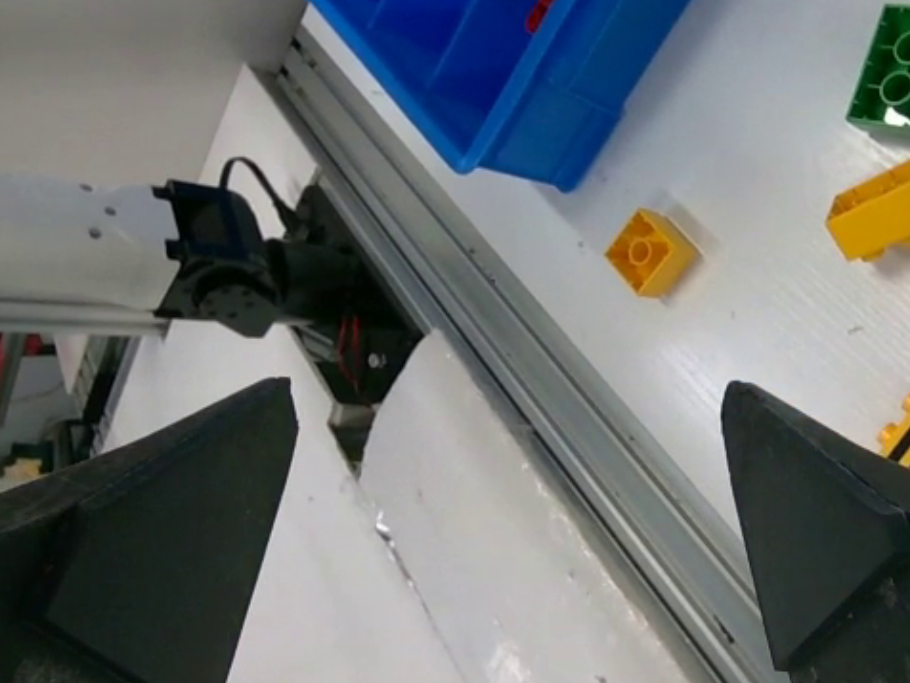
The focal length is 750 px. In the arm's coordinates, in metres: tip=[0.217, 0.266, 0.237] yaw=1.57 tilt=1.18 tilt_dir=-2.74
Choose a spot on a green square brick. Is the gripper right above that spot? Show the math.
Green square brick: at (907, 88)
Where the gripper would land: (894, 407)
Offset right in the picture ≈ 0.018 m
Offset up in the picture ≈ 0.126 m
Picture right, in the arm's axes = (cos(yaw), sin(yaw)) = (cos(1.57), sin(1.57)) = (0.001, 1.000)
Picture up, in the arm's axes = (-sin(yaw), cos(yaw)) = (-1.000, 0.001)
Move = offset right × picture right + offset up × picture up = 0.018 × (0.001, 1.000) + 0.126 × (-1.000, 0.001) = (-0.126, 0.018) m
Target = tip + move = (0.217, 0.266) + (-0.126, 0.018) = (0.091, 0.284) m
Distance to move = √((-0.126)² + 0.018²) = 0.127 m
Lined up (within 0.02 m)? 0.127 ≥ 0.02, so no
